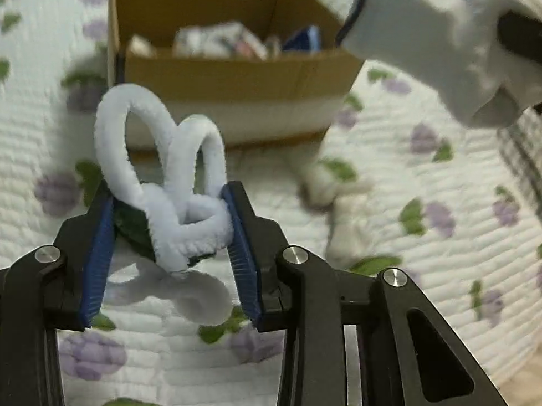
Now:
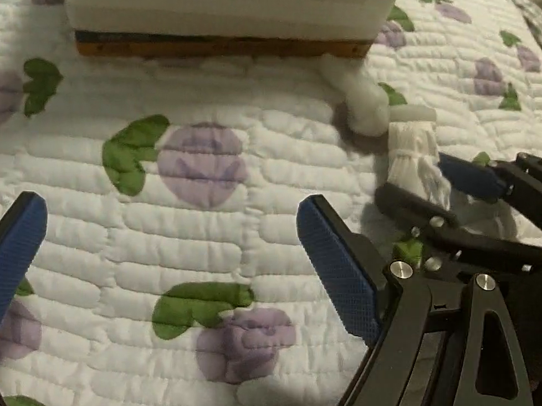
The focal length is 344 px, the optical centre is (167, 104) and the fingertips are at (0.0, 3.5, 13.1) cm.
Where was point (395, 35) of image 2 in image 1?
[347, 117]
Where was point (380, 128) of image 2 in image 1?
[329, 201]
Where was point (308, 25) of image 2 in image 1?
[280, 128]
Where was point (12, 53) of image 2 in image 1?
[61, 155]
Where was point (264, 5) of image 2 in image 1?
[251, 123]
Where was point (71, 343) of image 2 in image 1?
[148, 357]
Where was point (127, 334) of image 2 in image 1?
[184, 344]
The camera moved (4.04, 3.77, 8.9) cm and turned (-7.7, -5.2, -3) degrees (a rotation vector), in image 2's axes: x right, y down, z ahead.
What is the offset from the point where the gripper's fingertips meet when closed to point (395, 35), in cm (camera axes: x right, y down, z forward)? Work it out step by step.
In image 1: (347, 117)
Lens distortion: too large to triangulate
Depth: about 23.7 cm
Right of the camera: about 19.1 cm
Down from the camera: about -5.8 cm
From the fingertips = (right, down, depth) - fingertips = (19.1, -5.8, 23.7) - (0.0, 3.5, 13.1) = (19.1, -9.3, 10.6) cm
Would the fingertips close on that exact spot? no
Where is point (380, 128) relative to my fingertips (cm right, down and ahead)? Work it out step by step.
In image 1: (329, 201)
Lens distortion: too large to triangulate
Depth: about 17.1 cm
Right of the camera: about 12.4 cm
Down from the camera: about 1.4 cm
From the fingertips = (right, down, depth) - fingertips = (12.4, 1.4, 17.1) - (0.0, 3.5, 13.1) = (12.4, -2.1, 4.0) cm
Would the fingertips close on that exact spot? no
